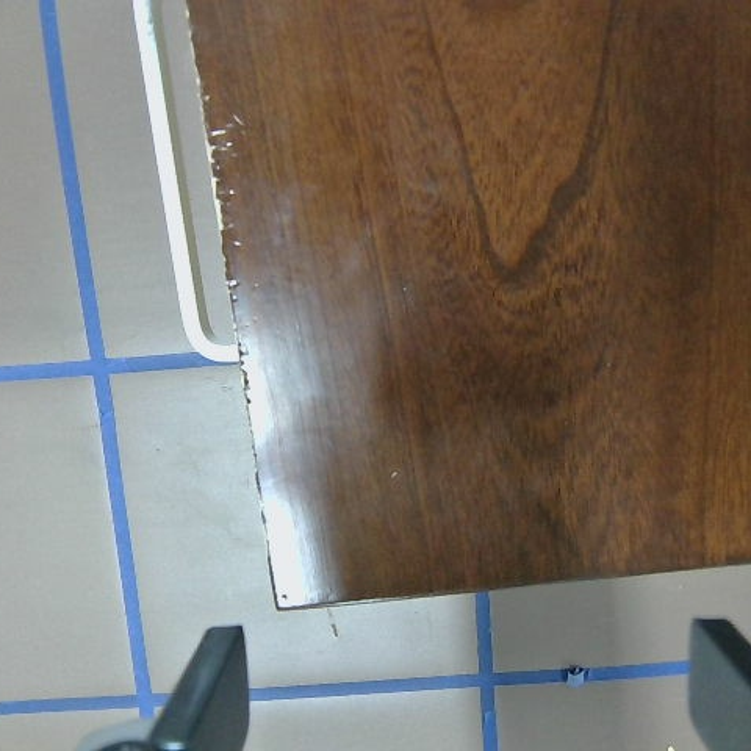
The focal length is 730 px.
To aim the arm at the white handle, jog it 118 millimeters to the left and 181 millimeters up.
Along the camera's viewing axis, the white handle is 295 millimeters out.
